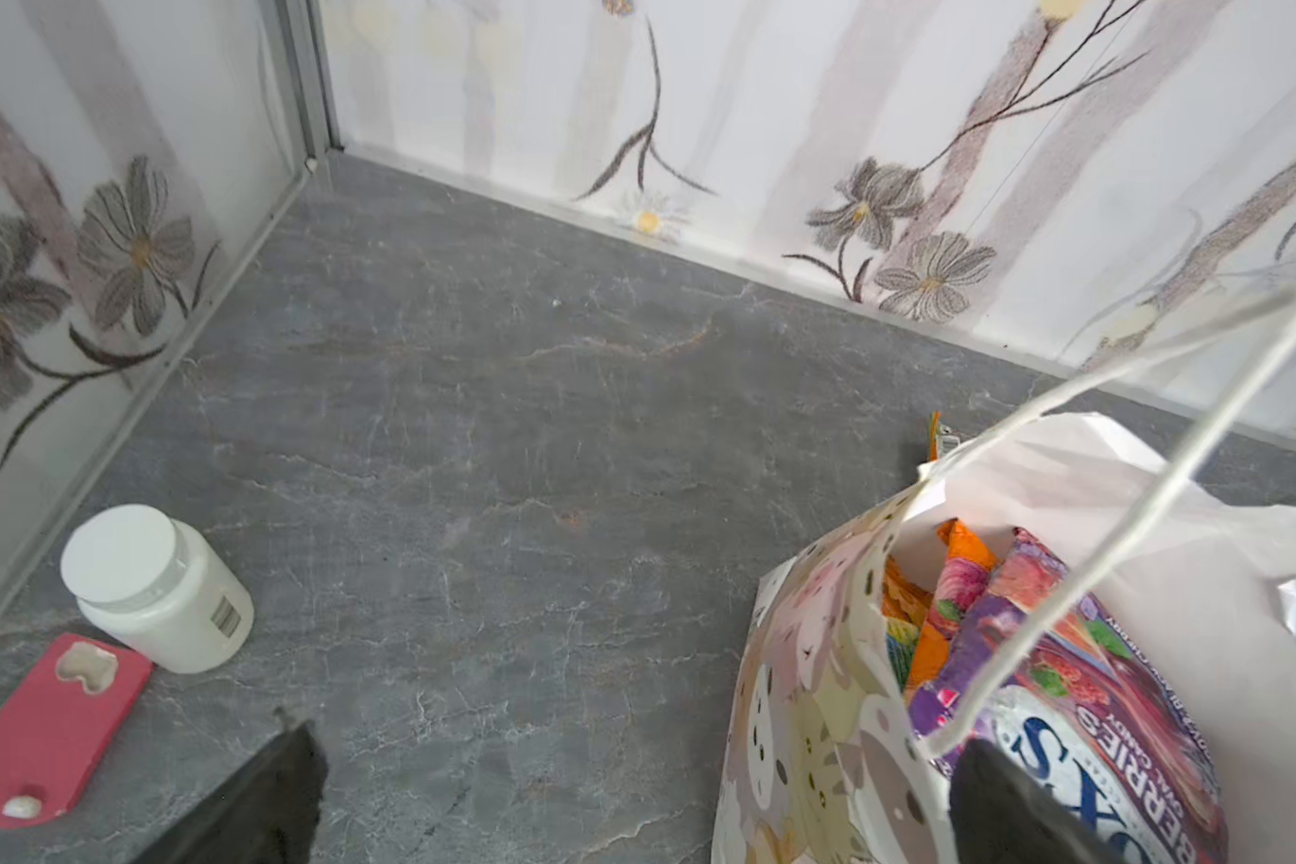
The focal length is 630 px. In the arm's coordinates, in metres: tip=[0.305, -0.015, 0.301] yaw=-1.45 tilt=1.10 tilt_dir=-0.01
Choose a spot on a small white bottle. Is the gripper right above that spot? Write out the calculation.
Small white bottle: at (156, 589)
Where the gripper would land: (486, 853)
Error right in the picture ≈ -0.154 m
Error up in the picture ≈ 0.083 m
Picture right, in the arm's axes = (cos(yaw), sin(yaw)) = (cos(-1.45), sin(-1.45)) = (0.121, -0.993)
Picture up, in the arm's axes = (-sin(yaw), cos(yaw)) = (0.993, 0.121)
Move = error right × picture right + error up × picture up = -0.154 × (0.121, -0.993) + 0.083 × (0.993, 0.121) = (0.064, 0.163) m
New position = tip + move = (0.305, -0.015) + (0.064, 0.163) = (0.369, 0.148) m
Distance to move = √(0.064² + 0.163²) = 0.175 m
Lined up (within 0.02 m)? 0.175 ≥ 0.02, so no
